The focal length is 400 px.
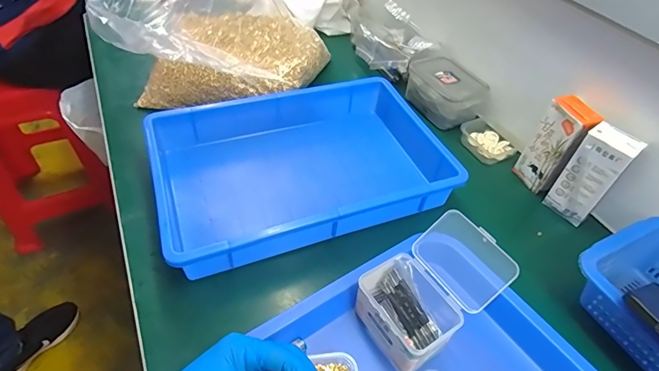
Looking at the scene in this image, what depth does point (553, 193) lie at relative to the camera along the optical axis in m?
0.539

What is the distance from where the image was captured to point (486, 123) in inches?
25.54

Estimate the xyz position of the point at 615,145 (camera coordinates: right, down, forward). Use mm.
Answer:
(332, -47, 455)

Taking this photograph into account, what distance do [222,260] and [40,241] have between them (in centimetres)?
131.3

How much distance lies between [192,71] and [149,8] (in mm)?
165

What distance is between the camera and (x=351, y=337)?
411 mm

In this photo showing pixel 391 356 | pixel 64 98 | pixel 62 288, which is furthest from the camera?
pixel 62 288

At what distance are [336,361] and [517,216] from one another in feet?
1.219

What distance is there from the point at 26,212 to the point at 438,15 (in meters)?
1.334

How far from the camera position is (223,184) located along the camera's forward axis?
548mm

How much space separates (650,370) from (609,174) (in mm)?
213

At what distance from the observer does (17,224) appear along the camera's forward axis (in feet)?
4.097

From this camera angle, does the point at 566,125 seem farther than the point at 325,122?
No

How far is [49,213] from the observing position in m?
1.273

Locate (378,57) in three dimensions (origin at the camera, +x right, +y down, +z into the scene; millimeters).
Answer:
(89, -231, 709)

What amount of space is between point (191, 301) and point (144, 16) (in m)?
0.486

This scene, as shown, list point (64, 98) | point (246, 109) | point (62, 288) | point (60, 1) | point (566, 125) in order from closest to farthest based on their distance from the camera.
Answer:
point (566, 125)
point (246, 109)
point (64, 98)
point (60, 1)
point (62, 288)

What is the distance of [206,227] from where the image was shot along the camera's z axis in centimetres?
48.5

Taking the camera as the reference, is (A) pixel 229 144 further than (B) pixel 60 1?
No

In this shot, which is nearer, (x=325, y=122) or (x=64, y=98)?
(x=325, y=122)

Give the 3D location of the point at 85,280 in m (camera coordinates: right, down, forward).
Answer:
(-0.776, 0.302, 1.272)

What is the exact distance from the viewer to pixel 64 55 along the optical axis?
43.38 inches

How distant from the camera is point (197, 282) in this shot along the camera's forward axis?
45.0cm
